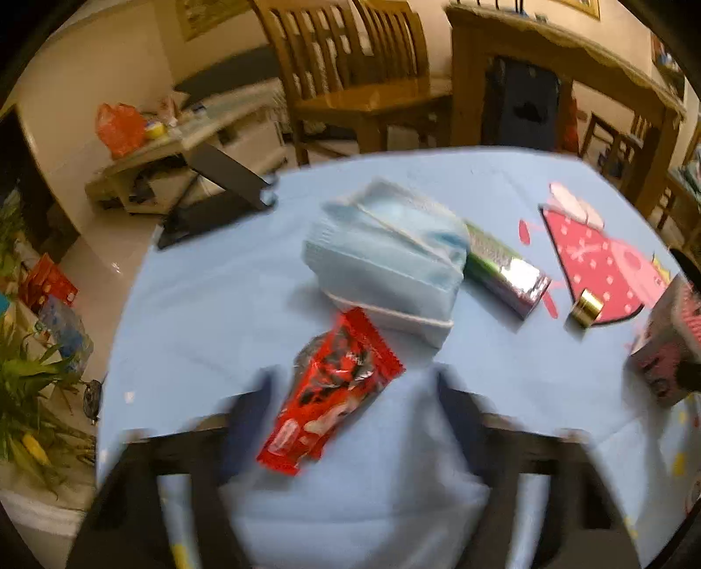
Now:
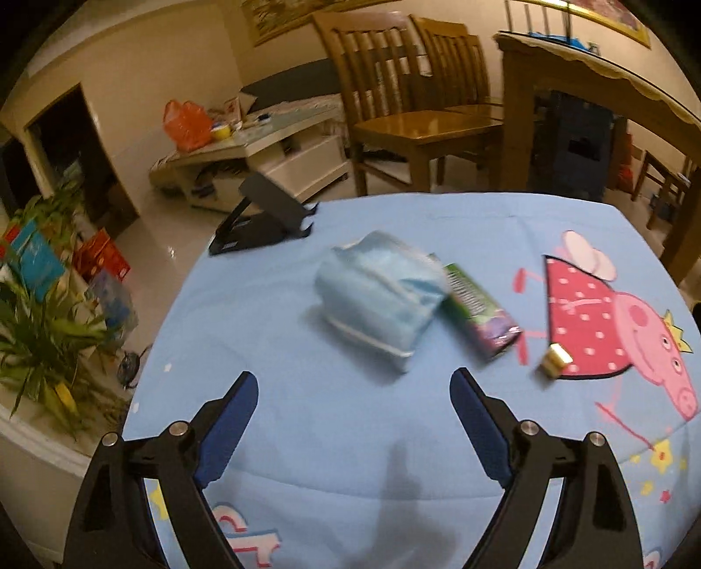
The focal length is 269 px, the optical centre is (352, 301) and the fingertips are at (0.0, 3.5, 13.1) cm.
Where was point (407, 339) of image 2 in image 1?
[447, 305]
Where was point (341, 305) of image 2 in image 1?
[350, 275]
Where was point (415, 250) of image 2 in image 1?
[426, 199]
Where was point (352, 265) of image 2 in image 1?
[354, 224]
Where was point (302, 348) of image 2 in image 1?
[300, 337]
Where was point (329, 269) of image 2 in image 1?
[326, 233]
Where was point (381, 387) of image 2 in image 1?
[418, 370]
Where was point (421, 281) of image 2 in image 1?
[443, 234]
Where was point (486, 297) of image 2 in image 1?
[505, 249]
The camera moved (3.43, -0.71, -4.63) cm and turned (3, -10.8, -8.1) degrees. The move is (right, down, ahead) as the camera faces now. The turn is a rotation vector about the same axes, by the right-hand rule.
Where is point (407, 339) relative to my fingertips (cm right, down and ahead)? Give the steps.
In image 1: (447, 305)
Lens distortion: small
With the camera's turn undone = (447, 305) rotated by (-3, 10.8, 8.1) degrees = (506, 339)
Parallax in x = 506 - 407 = 99 px
Pixels from centre = 506 - 352 = 154 px
Depth = (focal length * move right - pixels from centre * move ahead) / parallax = (269 * 3.43 - 154 * (-4.63)) / 99 = (922.67 - (-713.02)) / 99 = 1635.69 / 99 = 16.5 cm
Right of the camera = (x - centre x) * depth / focal length = (407 - 352) * 16.5 / 269 = 3.4 cm
Down from the camera = (y - centre y) * depth / focal length = (339 - 301) * 16.5 / 269 = 2.3 cm
Offset = (right, down, depth) - fingertips = (3.4, 2.3, 16.5) - (0.0, 3.5, 13.1) = (3.4, -1.2, 3.4) cm
Is that point where the fingertips would close? no
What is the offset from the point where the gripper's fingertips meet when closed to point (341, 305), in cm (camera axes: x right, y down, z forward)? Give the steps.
In image 1: (350, 275)
Lens distortion: small
With the camera's turn undone = (350, 275) rotated by (-3, 10.8, 8.1) degrees = (404, 292)
Parallax in x = 404 - 341 = 63 px
Pixels from centre = 404 - 352 = 52 px
Depth = (focal length * move right - pixels from centre * move ahead) / parallax = (269 * 3.43 - 52 * (-4.63)) / 63 = (922.67 - (-240.76)) / 63 = 1163.43 / 63 = 18.5 cm
Right of the camera = (x - centre x) * depth / focal length = (341 - 352) * 18.5 / 269 = -0.8 cm
Down from the camera = (y - centre y) * depth / focal length = (305 - 301) * 18.5 / 269 = 0.3 cm
Offset = (right, down, depth) - fingertips = (-0.8, 0.3, 18.5) - (0.0, 3.5, 13.1) = (-0.8, -3.2, 5.4) cm
Is that point where the fingertips would close? no
